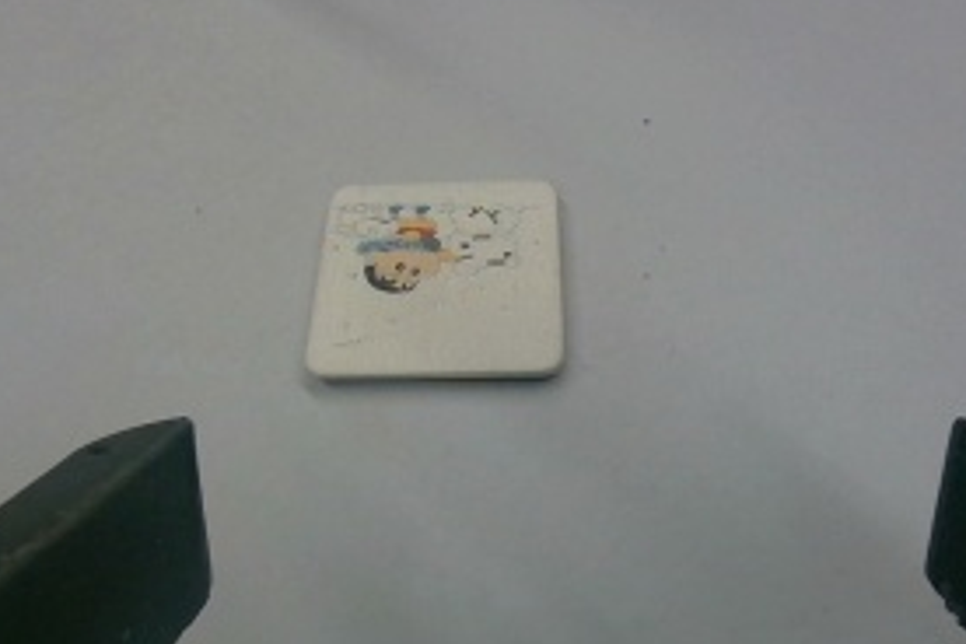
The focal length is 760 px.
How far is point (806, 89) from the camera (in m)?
0.219
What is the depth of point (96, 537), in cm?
7.1
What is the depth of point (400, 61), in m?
0.231
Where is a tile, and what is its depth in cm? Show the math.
Location: (439, 281)
Edge pixels: (320, 278), (561, 278)
Apparent size = 561 - 320 = 241 px
Physical size ≈ 5.8 cm
Distance = focal length × physical size / apparent size = 760 × 5.8 / 241 = 18.3 cm
